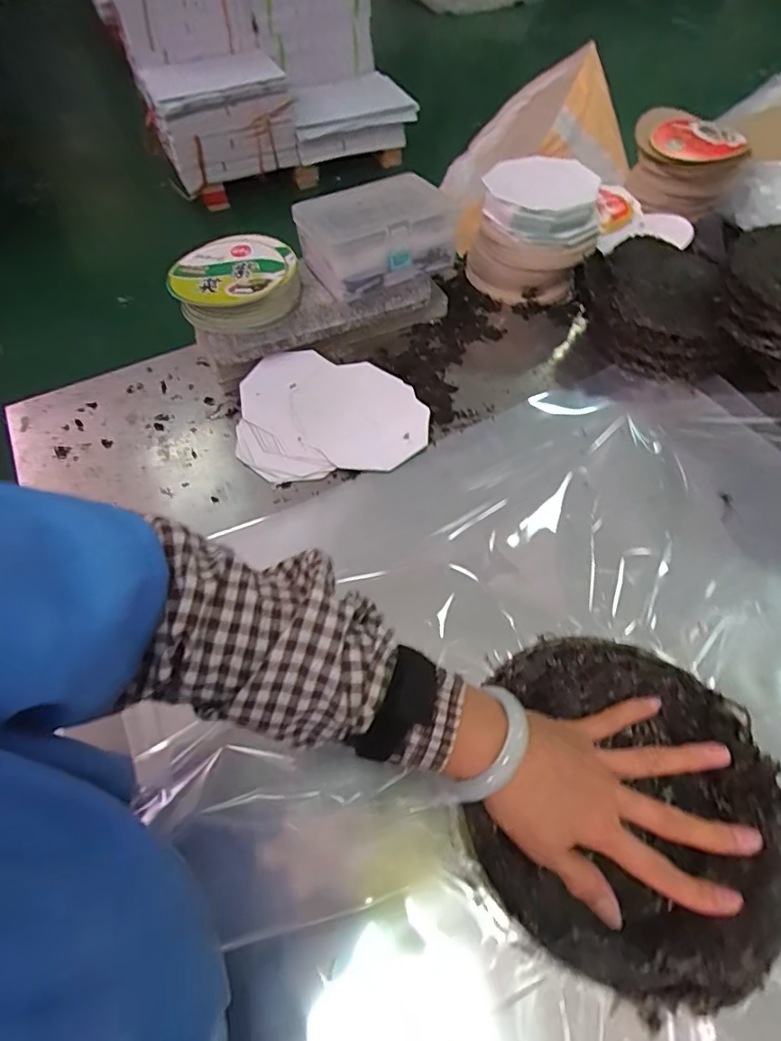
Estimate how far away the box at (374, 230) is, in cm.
67.8
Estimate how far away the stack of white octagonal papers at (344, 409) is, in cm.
66.1
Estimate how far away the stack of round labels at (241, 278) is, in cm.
66.2
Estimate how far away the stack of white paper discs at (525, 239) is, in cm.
77.6
